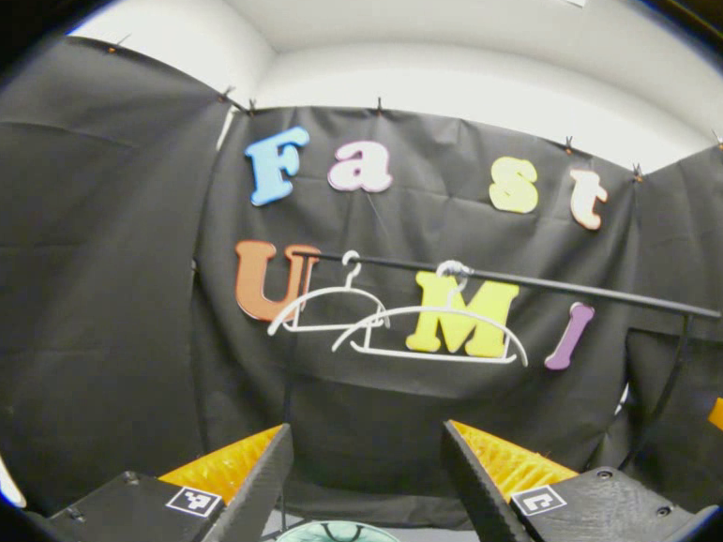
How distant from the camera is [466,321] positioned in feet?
2.780

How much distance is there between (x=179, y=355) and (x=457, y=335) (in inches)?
35.24

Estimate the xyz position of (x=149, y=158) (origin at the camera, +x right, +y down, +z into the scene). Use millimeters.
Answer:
(-662, -420, 701)

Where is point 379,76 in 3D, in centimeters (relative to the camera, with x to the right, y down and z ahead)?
(7.0, -99.3, 106.5)

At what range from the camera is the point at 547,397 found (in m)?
0.764

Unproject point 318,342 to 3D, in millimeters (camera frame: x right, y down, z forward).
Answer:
(-134, 248, 886)

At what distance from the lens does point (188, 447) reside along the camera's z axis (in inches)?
29.68

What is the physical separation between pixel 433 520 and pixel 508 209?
1.384m

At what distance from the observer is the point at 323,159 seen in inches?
38.61

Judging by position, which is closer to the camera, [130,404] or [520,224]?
[130,404]

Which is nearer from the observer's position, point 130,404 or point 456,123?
point 130,404

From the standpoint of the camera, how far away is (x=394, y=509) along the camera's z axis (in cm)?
85.1

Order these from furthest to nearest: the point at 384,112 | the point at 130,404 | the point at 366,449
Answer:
the point at 384,112 > the point at 366,449 > the point at 130,404

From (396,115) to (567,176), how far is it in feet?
2.257

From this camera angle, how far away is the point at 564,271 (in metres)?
0.851

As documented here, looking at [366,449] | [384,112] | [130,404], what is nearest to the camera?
[130,404]

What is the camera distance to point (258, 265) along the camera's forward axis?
3.077ft

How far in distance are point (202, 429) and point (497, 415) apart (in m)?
1.089

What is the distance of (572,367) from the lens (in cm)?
75.2

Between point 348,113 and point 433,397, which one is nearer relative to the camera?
point 433,397

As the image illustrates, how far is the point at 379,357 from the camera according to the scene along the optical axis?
864 millimetres

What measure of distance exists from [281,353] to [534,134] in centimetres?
133.5

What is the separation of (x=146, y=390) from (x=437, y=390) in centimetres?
91.7
